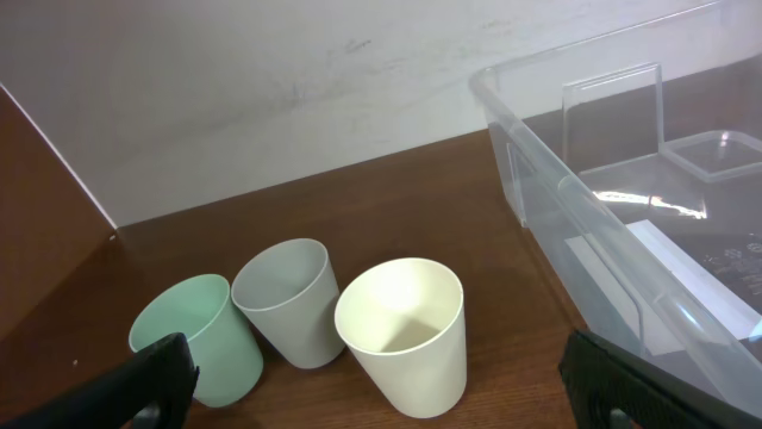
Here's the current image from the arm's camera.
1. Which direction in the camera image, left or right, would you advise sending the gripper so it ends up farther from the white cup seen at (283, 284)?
Right.
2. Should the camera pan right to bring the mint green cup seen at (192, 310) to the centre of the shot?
No.
